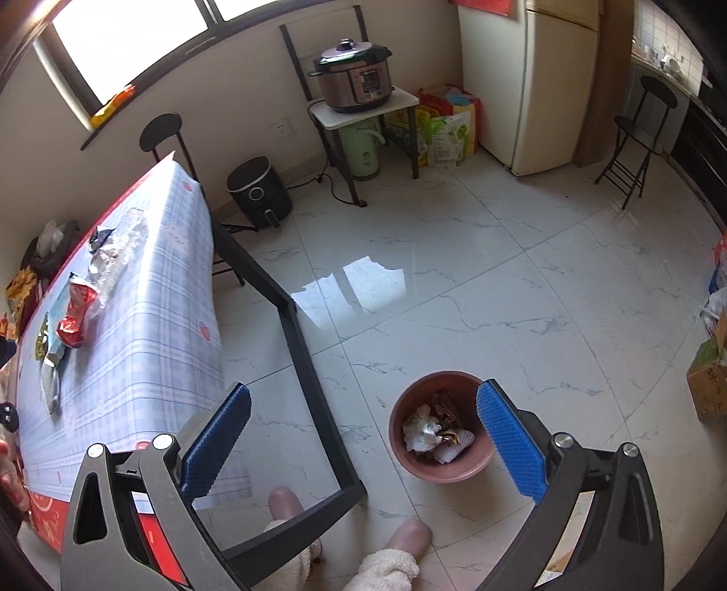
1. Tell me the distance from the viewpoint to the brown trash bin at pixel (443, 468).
58.4 cm or so.
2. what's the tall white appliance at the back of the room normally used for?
keeping food cold
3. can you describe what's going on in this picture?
it's a view of a tiled room from above, with gripper jaws at the bottom, a cloth-covered table on the left, some kitchen appliances at the back and someone's feet near the bottom edge.
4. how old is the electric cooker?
i can't tell how old it is from the photo.
